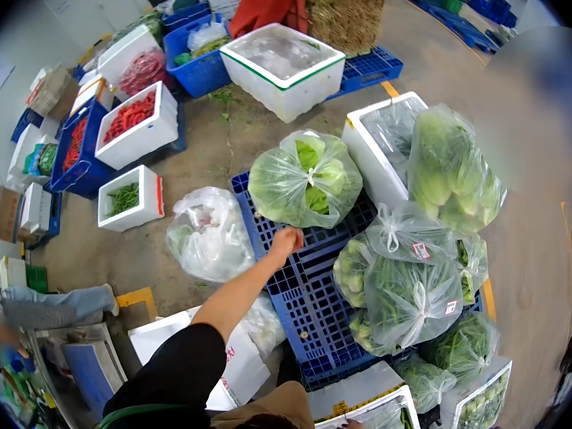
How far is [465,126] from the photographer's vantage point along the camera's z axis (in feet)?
1.58

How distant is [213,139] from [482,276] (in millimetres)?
1746

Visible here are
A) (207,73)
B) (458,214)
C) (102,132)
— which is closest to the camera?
(458,214)

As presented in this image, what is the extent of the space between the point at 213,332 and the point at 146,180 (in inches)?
45.92

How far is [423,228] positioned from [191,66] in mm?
1639

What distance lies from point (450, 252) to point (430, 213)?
0.496ft

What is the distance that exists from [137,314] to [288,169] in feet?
4.49

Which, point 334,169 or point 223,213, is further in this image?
point 223,213

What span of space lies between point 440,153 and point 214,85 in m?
1.55

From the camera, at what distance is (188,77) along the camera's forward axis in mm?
1233

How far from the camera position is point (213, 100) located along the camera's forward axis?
57.71 inches

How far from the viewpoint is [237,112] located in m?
1.40

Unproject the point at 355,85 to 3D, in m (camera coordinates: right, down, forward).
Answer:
(0.506, -0.940, 1.342)

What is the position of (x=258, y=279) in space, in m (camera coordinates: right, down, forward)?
(-0.061, 0.144, 0.466)

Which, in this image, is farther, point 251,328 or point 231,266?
point 231,266

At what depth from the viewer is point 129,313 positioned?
1150 mm

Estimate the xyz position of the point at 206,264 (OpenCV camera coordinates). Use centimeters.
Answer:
(-36.2, 22.9, 94.4)

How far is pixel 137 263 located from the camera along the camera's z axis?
124.2 centimetres

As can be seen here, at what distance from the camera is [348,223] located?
1.02 m

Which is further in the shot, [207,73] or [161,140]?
[207,73]

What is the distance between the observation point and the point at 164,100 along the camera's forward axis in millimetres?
1057

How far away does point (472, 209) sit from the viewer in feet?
1.61

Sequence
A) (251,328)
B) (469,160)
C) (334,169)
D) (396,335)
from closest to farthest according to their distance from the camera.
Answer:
1. (469,160)
2. (396,335)
3. (334,169)
4. (251,328)
